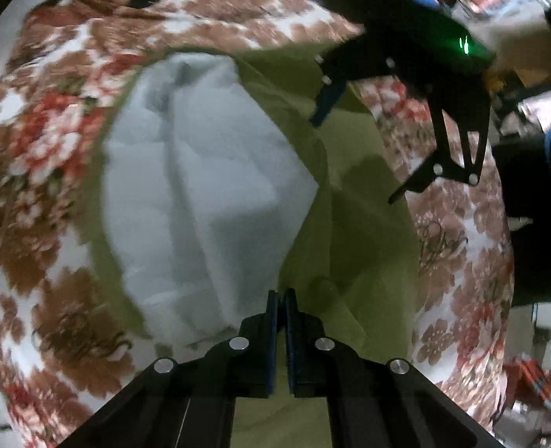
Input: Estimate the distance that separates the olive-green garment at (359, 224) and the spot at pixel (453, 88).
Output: About 0.156m.
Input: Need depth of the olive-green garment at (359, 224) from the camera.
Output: About 0.227m.
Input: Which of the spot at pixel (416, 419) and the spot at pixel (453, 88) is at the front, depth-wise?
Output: The spot at pixel (416, 419).
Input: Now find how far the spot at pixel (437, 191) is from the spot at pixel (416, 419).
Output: About 0.426m.
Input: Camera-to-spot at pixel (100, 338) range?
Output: About 0.256m.
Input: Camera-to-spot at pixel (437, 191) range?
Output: About 0.362m.
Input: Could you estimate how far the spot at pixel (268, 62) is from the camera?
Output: About 0.271m.
